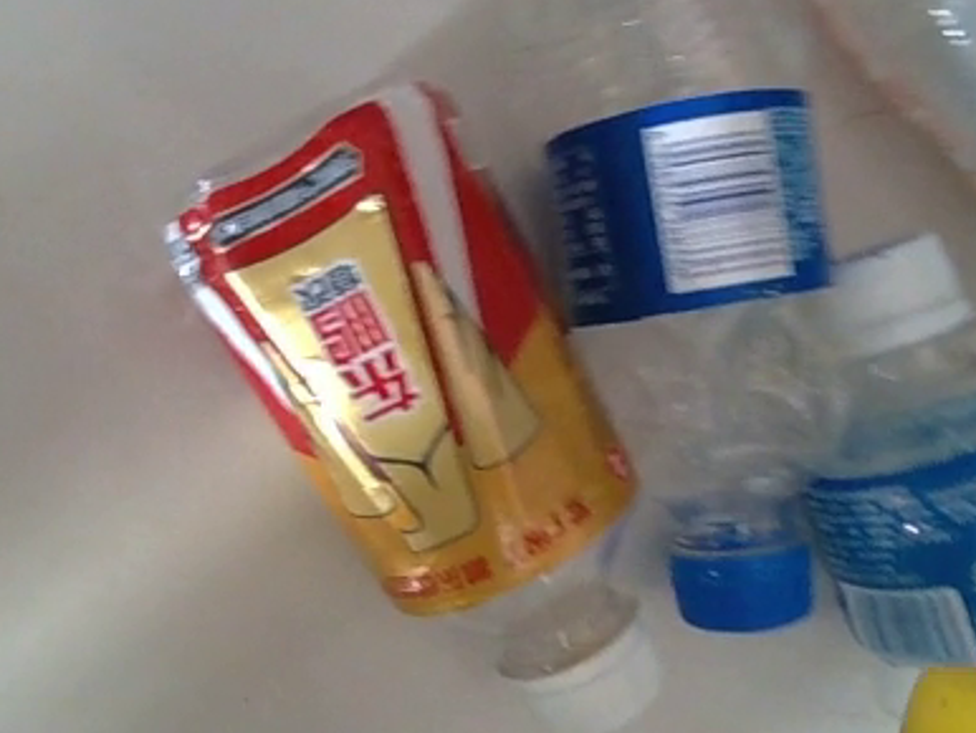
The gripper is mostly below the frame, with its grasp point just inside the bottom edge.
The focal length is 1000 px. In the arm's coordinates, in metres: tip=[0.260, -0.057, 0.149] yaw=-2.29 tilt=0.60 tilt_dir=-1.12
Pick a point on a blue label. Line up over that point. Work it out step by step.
Blue label: pixel (689, 200)
Going straight down, the gripper lands at: (244, 566)
Offset right in the image ≈ 0.080 m
Offset up in the image ≈ 0.074 m
Image right, in the arm's axes = (cos(yaw), sin(yaw)) = (cos(-2.29), sin(-2.29)) = (-0.659, -0.752)
Image up, in the arm's axes = (-sin(yaw), cos(yaw)) = (0.752, -0.659)
Move = offset right × image right + offset up × image up = 0.080 × (-0.659, -0.752) + 0.074 × (0.752, -0.659) = (0.003, -0.109) m
Target = tip + move = (0.260, -0.057) + (0.003, -0.109) = (0.263, -0.166) m
Length of the move = √(0.003² + (-0.109)²) = 0.109 m
Lined up before moving (within 0.02 m)? 0.109 ≥ 0.02, so no
